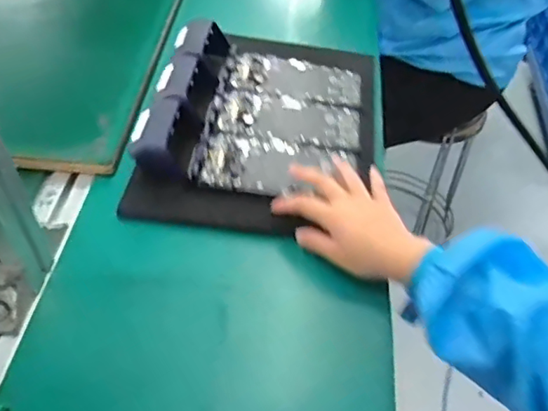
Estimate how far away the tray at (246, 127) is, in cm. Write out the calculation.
Endpoints: (128, 146), (374, 146)
Real size ≈ 27.0 cm
Apparent size = 374 − 128 = 246 px
Focal length ≈ 540 px
Distance from the camera = focal length × real size ÷ apparent size = 540 × 27.0 ÷ 246 = 59.3 cm
